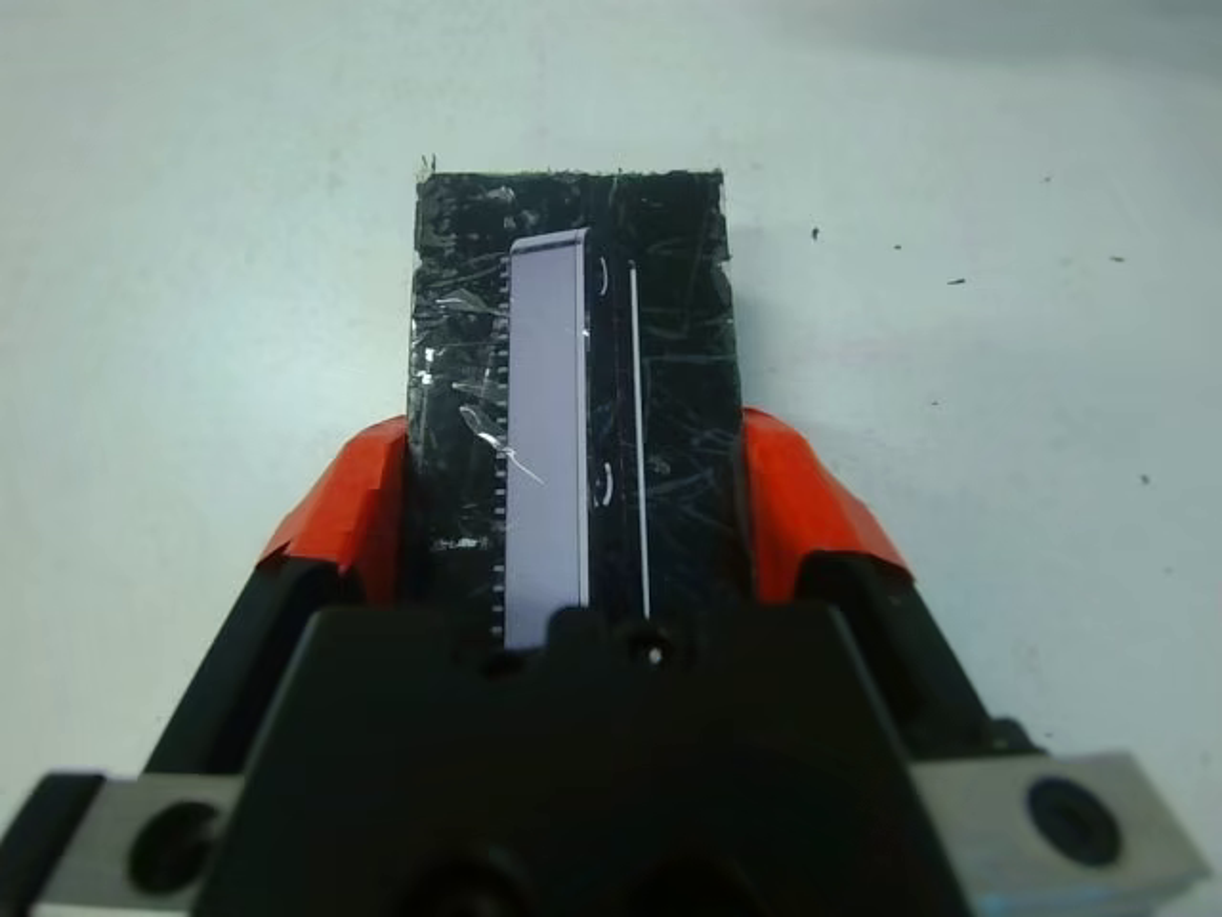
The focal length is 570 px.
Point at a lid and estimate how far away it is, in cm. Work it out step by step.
Pixel: (575, 365)
Edges: (409, 414), (739, 396)
Apparent size = sqrt((739 - 409)^2 + (414 - 396)^2) = 330 px
Actual size ≈ 6.1 cm
Depth = focal length * actual size / apparent size = 570 * 6.1 / 330 = 10.5 cm
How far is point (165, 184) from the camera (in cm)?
14.6
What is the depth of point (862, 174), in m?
0.13
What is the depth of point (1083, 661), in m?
0.10
